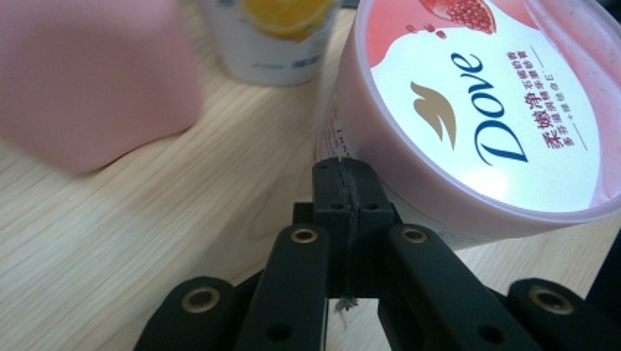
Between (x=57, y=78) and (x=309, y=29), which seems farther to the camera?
(x=309, y=29)

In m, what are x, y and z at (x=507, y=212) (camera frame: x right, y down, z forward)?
(0.050, 0.010, 0.081)

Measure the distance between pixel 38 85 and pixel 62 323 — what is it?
83 mm

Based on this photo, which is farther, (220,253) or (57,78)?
(220,253)

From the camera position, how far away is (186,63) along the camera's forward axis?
0.12 m

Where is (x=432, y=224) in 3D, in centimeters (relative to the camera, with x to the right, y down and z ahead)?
(3.3, 1.3, 8.7)

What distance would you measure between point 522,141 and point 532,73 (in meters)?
0.02

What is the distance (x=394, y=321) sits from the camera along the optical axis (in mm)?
74

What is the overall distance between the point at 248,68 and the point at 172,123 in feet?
0.14

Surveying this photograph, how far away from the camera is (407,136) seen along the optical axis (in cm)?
8.5

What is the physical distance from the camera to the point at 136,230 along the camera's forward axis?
128 mm

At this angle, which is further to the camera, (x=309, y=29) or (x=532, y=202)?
(x=309, y=29)

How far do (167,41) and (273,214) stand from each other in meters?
0.08

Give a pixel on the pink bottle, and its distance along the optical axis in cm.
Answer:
[88,81], 9.6 cm

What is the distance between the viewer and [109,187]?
0.13m

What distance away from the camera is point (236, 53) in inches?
5.51

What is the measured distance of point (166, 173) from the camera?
13.8 cm

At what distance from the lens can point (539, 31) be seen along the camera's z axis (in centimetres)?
10.2
